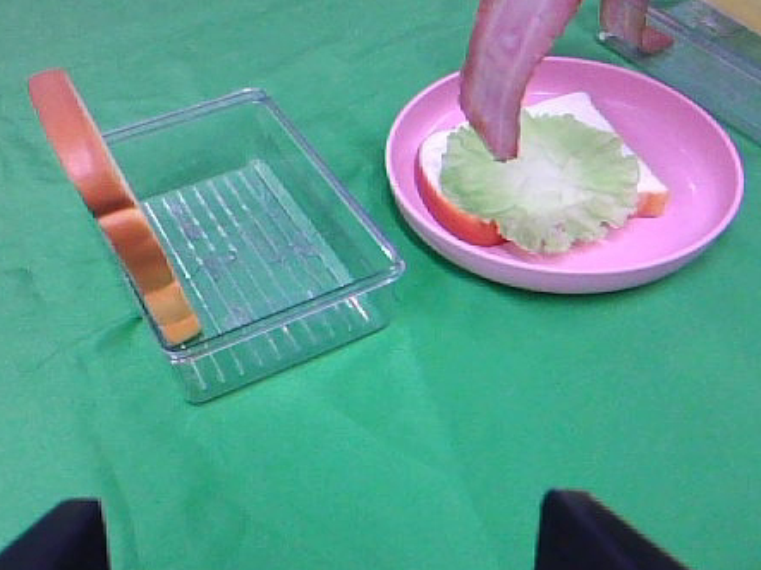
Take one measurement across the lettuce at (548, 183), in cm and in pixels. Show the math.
Physical size ≈ 11.4 cm
Opposite edges: (440, 176), (635, 190)
Size in the image = √((635 - 440)² + (190 - 176)²) = 196 px
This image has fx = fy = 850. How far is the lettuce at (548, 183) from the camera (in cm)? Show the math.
Depth = focal length · physical size / size in the image = 850 · 11.4 / 196 = 49.4 cm
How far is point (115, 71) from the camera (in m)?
0.659
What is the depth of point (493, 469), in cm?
41.2
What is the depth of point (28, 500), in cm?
41.1
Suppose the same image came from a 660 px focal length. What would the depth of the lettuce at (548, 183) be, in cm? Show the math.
Depth = focal length · physical size / size in the image = 660 · 11.4 / 196 = 38.4 cm
